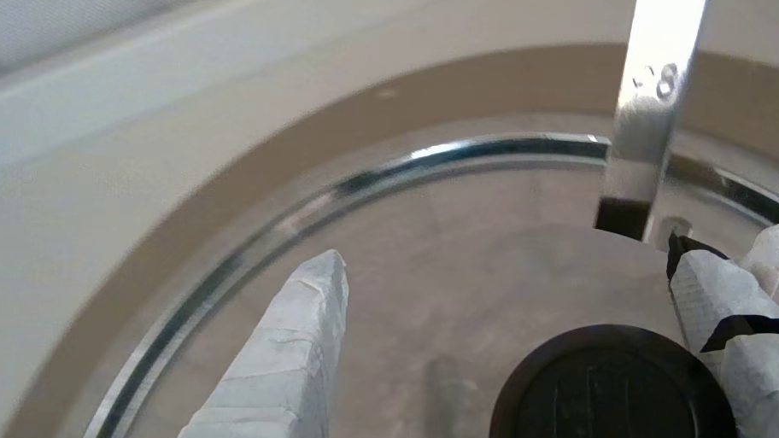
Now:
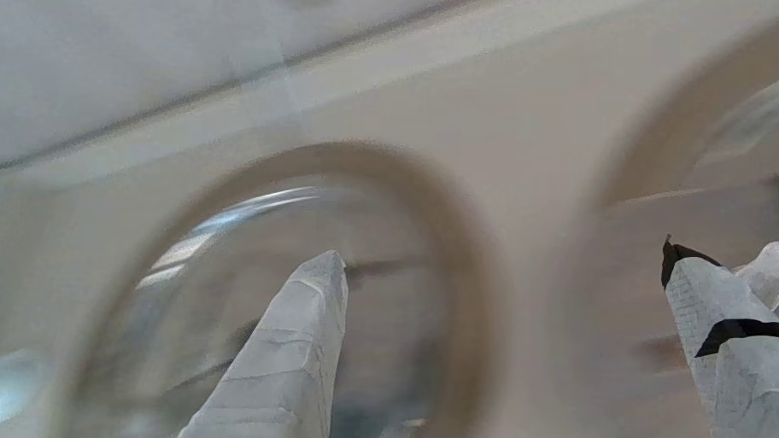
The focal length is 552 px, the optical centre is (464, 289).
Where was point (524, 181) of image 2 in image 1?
out of view
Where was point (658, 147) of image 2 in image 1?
[126, 296]
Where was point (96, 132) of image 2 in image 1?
out of view
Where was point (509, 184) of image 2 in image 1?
out of view
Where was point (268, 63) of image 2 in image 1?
out of view
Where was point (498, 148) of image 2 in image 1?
out of view
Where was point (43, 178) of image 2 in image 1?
out of view
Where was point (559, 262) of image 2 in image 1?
out of view
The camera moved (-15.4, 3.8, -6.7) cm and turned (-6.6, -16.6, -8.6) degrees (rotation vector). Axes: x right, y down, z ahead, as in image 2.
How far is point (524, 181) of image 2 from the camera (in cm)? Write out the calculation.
Match in image 1: out of view, so can't triangulate
Depth ≈ 30.8 cm
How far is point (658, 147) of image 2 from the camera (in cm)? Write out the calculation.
Match in image 1: (126, 296)
Lens distortion: small
With the camera's turn undone = (126, 296) rotated by (6.6, 16.6, 8.6) degrees = (322, 201)
Shift in x = 322 - 658 = -336 px
Pixels from centre = 322 - 464 = -142 px
Depth = (focal length · move right - pixels from centre · move ahead) / shift = (552 · (-15.4) - (-142) · (-6.7)) / (-336) = (-8500.8 - 951.4) / (-336) = -9452.2 / (-336) = 28.1 cm
